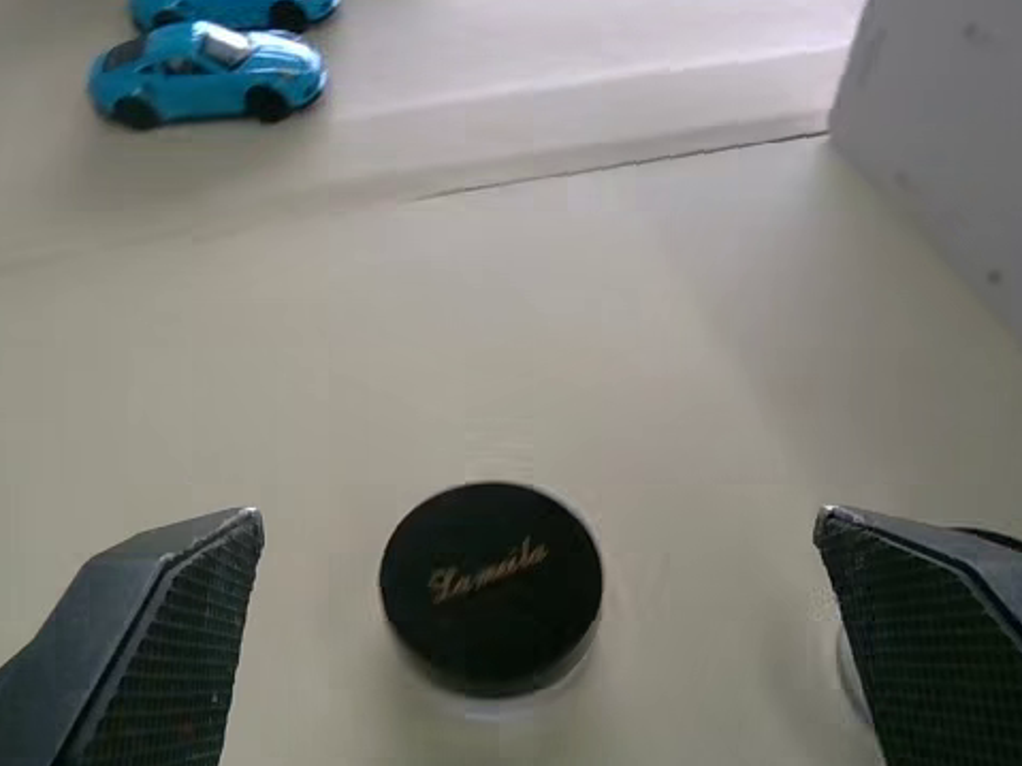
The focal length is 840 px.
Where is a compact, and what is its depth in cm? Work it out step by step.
Pixel: (491, 572)
Endpoints: (382, 591), (600, 591)
Size in the image = 600 − 382 = 218 px
Physical size ≈ 4.9 cm
Distance from the camera = focal length × physical size ÷ size in the image = 840 × 4.9 ÷ 218 = 18.9 cm
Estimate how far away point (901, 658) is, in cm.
8.2
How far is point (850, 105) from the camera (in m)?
0.313
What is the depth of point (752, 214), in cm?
31.1
